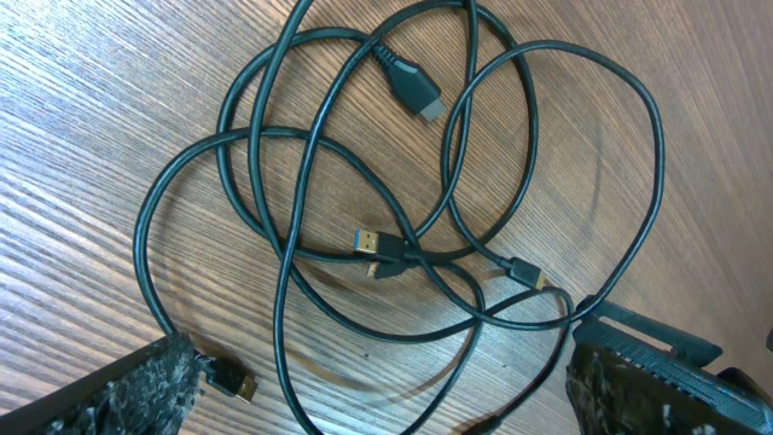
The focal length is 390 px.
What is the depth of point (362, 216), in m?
0.240
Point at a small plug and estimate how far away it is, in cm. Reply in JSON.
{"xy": [414, 86], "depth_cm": 21.6}
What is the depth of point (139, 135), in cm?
18.1
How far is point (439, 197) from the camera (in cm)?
26.2
